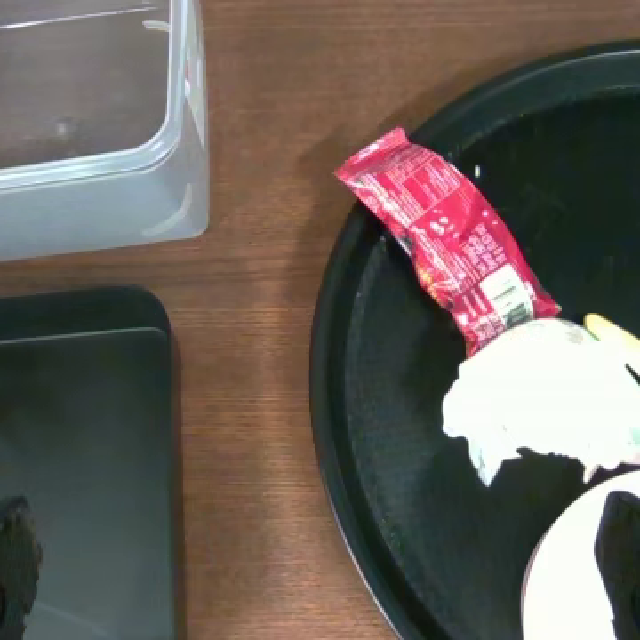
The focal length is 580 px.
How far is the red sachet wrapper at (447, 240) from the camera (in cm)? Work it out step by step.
True size ≈ 4.5 cm
Endpoints: (414, 264), (492, 208)
Size in pixels = √((492 − 414)² + (264 − 208)²) = 96 px
Depth = focal length × true size / size in pixels = 580 × 4.5 / 96 = 27.2 cm
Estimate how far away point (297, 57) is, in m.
0.348
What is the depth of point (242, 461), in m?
0.279
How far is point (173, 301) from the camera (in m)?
0.306
